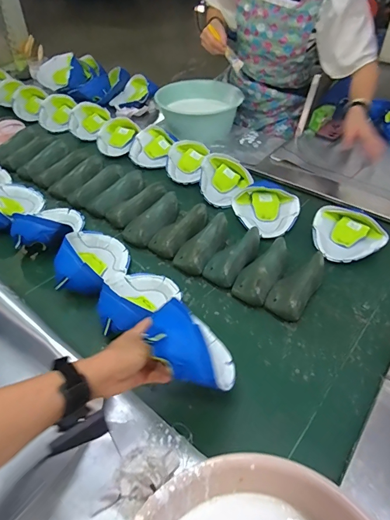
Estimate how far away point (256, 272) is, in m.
0.79
